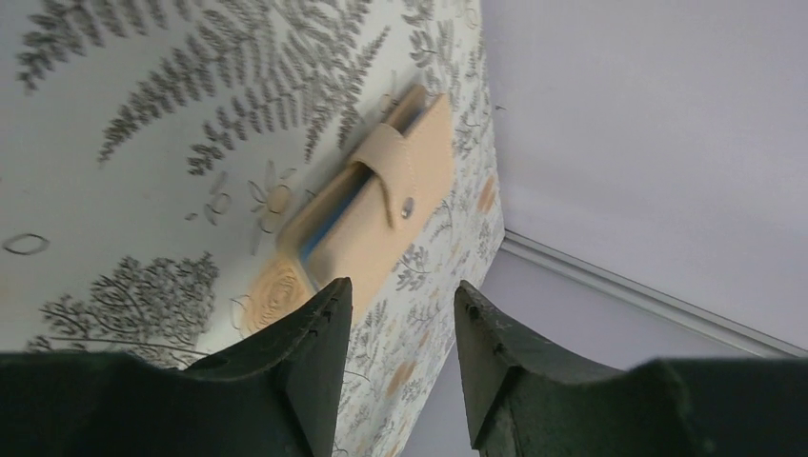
**Question:** how much further does the gripper need to advance to be level with the tan card holder at (349, 242)
A rough figure will do. Spell it out.
**Answer:** two centimetres

**Question:** gripper axis vs the tan card holder at (349, 242): inside 3 centimetres?
**Answer:** yes

